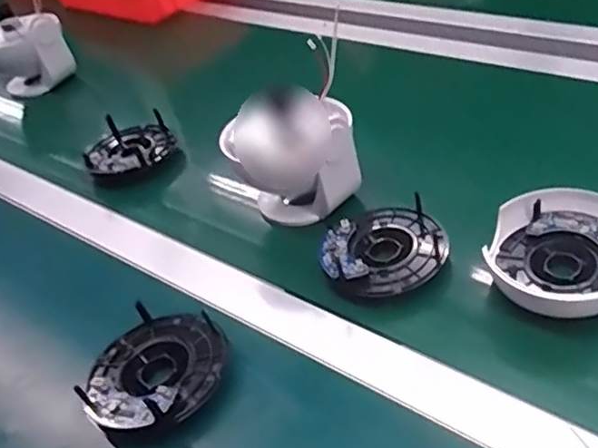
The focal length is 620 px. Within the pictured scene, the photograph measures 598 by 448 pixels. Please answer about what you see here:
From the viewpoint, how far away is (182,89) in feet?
3.27

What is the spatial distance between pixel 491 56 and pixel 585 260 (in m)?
0.46

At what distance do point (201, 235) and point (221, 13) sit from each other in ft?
1.58

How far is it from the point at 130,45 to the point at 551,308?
0.80 m

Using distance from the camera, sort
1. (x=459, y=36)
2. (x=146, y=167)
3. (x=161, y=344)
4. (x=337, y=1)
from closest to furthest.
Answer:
(x=161, y=344), (x=146, y=167), (x=459, y=36), (x=337, y=1)

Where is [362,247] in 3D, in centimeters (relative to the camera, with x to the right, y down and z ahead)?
(5.3, 1.9, 51.6)

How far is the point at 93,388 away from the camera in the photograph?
1.467 ft

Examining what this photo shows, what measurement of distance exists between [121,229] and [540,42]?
0.57 metres

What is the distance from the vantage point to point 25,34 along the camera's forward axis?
87.2cm

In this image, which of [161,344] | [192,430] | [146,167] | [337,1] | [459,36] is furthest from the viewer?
[337,1]

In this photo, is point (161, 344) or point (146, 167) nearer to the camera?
point (161, 344)

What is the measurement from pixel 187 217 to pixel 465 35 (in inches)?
17.26

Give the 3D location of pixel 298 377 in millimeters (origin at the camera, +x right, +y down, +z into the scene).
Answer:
(0, 110, 444)

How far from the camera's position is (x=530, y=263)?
0.46 metres

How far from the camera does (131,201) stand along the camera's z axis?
699 mm

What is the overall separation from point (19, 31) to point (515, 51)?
2.128 feet

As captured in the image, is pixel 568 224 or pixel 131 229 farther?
pixel 131 229

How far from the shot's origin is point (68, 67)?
3.037 ft

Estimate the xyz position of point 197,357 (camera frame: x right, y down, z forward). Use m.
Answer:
(-0.072, 0.096, 0.457)

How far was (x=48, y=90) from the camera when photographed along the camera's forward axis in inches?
36.93

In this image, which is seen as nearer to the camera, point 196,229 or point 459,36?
point 196,229

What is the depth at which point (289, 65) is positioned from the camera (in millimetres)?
972

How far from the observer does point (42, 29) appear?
882mm
